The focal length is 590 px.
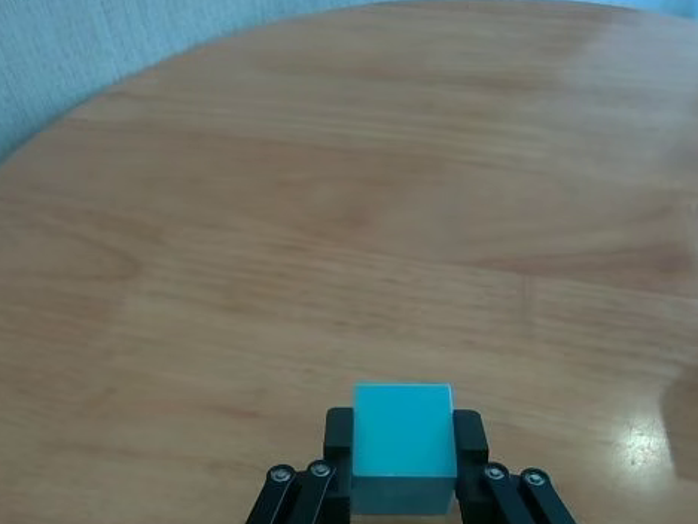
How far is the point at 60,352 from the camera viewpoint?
0.23 m

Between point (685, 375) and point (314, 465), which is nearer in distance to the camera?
point (314, 465)

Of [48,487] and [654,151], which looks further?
[654,151]

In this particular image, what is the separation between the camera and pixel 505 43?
1.343ft

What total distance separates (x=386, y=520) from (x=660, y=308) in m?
0.14

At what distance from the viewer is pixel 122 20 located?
1.211ft

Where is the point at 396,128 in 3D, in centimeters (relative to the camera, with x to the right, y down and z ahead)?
(2.8, -7.6, 33.7)

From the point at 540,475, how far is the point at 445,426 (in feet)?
0.11

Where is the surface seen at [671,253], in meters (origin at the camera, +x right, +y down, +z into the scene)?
(0.148, -0.004, 0.261)

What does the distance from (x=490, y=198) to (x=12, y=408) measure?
0.23 metres

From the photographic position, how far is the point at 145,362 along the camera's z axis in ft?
0.74

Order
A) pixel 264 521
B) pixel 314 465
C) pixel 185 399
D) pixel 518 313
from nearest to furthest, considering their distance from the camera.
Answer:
pixel 264 521
pixel 314 465
pixel 185 399
pixel 518 313

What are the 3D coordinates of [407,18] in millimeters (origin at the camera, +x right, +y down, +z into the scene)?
(44, -182, 440)

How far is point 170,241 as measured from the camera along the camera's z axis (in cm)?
27.5

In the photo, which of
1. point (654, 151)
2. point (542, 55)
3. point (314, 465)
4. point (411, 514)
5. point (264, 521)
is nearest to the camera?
point (264, 521)

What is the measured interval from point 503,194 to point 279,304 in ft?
0.42

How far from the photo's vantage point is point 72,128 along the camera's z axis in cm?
34.5

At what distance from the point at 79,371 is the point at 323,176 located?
15.0 cm

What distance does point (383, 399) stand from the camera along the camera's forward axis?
0.18 metres

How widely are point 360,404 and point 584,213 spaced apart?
0.17 metres

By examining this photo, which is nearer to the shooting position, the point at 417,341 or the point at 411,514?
the point at 411,514

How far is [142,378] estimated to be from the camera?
221 mm

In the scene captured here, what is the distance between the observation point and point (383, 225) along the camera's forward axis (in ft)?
0.92
